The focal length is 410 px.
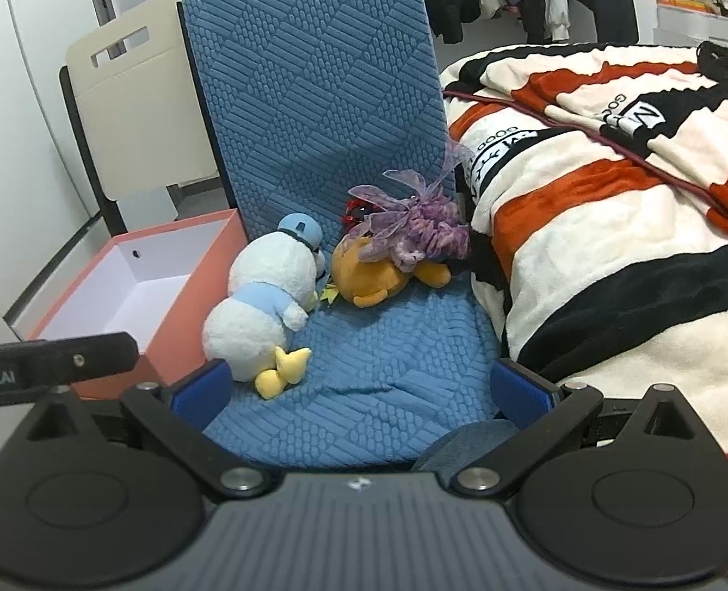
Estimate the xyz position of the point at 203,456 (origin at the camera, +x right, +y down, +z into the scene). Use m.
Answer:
(-0.029, 0.029, 0.065)

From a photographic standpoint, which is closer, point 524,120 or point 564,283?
point 564,283

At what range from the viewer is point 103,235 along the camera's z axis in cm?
82.4

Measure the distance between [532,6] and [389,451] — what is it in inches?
59.16

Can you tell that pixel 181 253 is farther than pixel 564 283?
Yes

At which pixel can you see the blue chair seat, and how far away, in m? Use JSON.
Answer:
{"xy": [387, 364], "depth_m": 0.459}

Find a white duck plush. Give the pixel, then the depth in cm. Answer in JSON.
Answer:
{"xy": [263, 305], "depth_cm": 46.0}

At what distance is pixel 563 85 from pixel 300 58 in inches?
16.30

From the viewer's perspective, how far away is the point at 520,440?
0.070m

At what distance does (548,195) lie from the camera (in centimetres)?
38.9

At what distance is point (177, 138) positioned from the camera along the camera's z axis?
1.917 ft

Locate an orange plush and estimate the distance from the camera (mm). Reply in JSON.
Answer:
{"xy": [371, 273], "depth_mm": 509}

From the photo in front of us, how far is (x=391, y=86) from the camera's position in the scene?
491mm

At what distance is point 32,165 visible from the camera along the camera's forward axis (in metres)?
0.597

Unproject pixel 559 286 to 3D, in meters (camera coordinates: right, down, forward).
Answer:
(0.165, -0.006, 0.314)

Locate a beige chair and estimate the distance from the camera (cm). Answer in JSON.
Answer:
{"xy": [131, 109], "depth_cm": 55.7}

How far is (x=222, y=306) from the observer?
1.497 feet

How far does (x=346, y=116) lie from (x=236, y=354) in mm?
348

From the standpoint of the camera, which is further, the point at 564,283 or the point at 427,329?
the point at 427,329

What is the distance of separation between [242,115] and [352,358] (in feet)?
1.225

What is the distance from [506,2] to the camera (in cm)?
109.5
